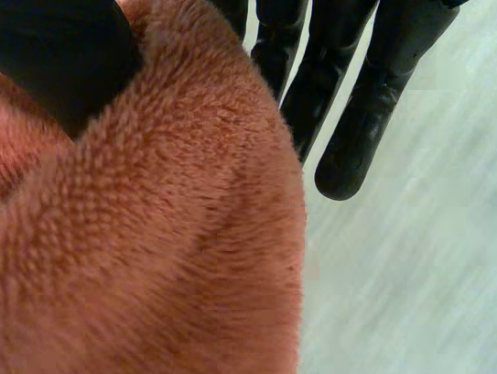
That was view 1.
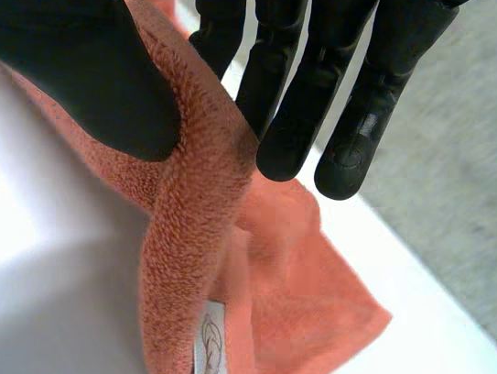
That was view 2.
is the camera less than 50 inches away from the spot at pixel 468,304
Yes
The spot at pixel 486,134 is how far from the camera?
22.7 inches
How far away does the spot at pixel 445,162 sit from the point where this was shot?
23.9 inches
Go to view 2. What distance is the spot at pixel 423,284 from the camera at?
23.3 inches
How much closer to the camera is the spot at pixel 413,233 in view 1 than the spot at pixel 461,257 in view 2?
3.8 inches
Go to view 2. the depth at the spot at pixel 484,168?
23.0 inches
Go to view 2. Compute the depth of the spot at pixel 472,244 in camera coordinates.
24.0 inches
